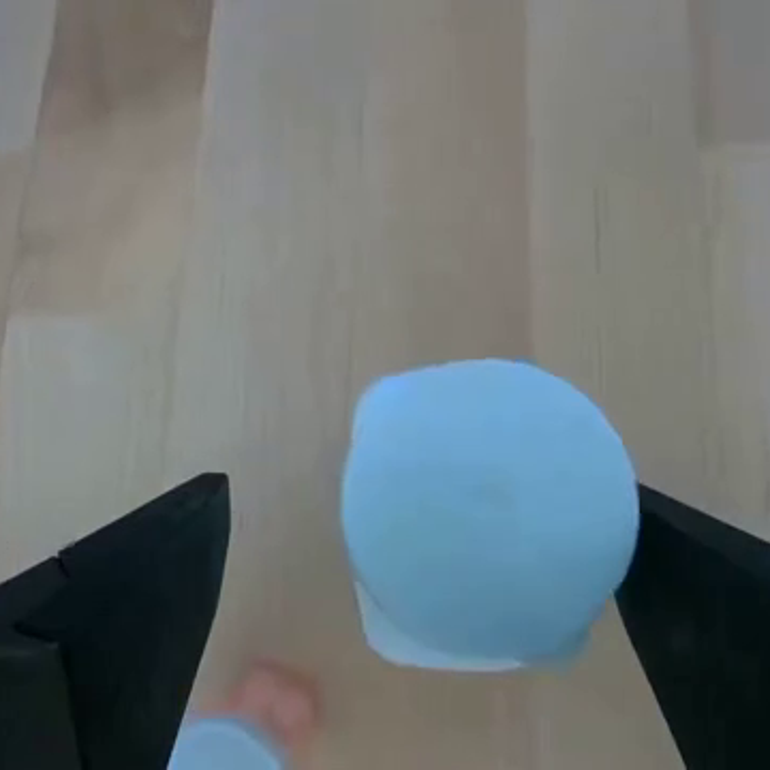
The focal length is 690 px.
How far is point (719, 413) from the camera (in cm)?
17.4
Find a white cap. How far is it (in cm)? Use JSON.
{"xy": [488, 512], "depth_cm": 8.6}
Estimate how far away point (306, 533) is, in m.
0.171
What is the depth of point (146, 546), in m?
0.078
